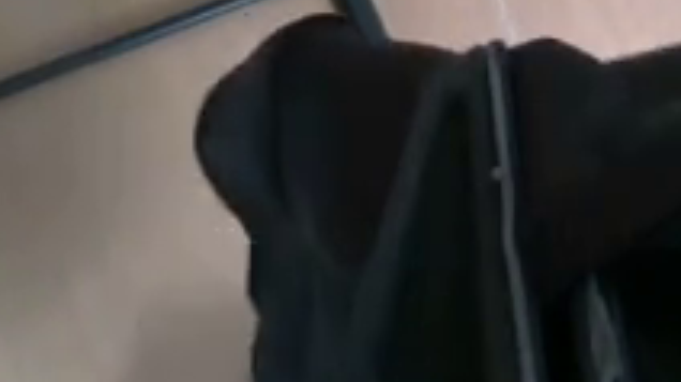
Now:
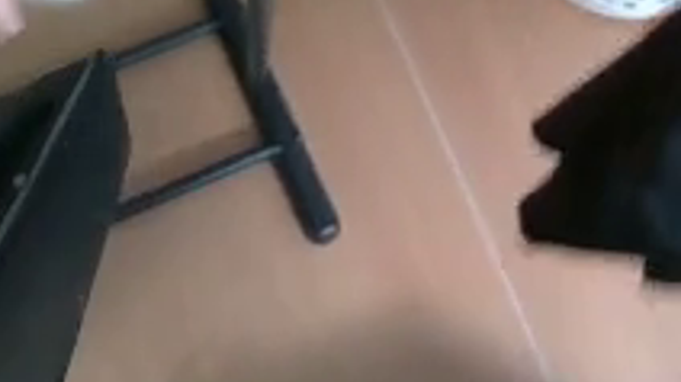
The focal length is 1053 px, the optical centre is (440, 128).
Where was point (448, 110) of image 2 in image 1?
out of view
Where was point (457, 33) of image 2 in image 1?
out of view
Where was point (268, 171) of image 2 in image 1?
out of view
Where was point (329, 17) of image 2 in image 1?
out of view
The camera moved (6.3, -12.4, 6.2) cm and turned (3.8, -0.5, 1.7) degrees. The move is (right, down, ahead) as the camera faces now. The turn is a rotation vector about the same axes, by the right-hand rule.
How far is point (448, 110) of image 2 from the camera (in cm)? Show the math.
In image 1: out of view, so can't triangulate
Depth ≈ 125.6 cm
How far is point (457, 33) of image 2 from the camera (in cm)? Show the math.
In image 1: out of view, so can't triangulate
Depth ≈ 128.7 cm
